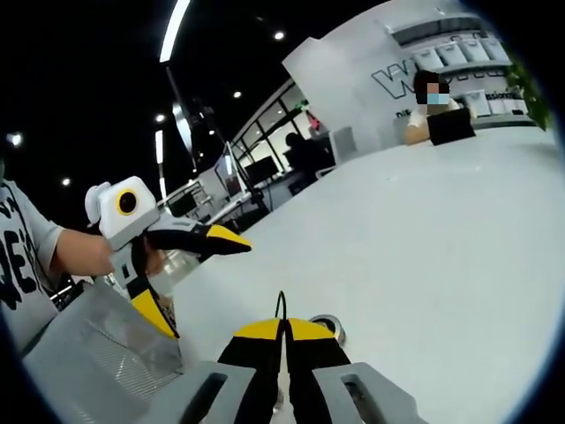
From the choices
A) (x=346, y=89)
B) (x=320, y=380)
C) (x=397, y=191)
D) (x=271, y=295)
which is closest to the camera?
(x=320, y=380)

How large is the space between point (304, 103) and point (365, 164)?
9.486ft

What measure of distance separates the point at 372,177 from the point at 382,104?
2.000 metres

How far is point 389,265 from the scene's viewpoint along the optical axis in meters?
0.192

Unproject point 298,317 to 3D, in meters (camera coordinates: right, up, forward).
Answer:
(0.016, -0.104, 0.194)

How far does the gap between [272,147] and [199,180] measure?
209.0 centimetres

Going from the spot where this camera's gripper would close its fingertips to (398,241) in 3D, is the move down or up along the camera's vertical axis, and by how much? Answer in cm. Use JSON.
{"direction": "up", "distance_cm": 4.0}

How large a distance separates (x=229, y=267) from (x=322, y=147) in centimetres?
216.1

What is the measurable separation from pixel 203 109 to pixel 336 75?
6.716 ft

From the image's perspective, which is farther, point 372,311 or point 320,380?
point 372,311

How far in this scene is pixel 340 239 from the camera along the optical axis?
308 millimetres

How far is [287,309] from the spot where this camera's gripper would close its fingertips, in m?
0.099

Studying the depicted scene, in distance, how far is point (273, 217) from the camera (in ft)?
2.276

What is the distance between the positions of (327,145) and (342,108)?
593 mm

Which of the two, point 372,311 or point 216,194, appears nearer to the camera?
point 372,311

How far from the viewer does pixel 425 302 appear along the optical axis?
121 mm

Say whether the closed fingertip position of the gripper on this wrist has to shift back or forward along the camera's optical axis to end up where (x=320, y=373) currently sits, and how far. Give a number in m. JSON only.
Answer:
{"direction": "back", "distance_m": 0.076}

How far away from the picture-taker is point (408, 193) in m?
0.323

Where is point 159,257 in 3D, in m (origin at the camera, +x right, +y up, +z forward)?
(-0.173, -0.044, 0.215)

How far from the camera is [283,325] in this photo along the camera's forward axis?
0.098m

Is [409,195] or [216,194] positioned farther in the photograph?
[216,194]

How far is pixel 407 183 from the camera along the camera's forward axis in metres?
0.367

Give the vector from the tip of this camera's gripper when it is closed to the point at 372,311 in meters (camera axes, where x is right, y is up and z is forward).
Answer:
(0.080, -0.020, 0.025)

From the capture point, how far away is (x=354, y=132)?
2118 mm

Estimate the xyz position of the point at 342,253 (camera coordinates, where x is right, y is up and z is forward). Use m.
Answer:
(0.086, -0.042, 0.267)

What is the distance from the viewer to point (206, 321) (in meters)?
0.264

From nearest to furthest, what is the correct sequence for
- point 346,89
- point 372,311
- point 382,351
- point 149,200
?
point 382,351
point 372,311
point 149,200
point 346,89
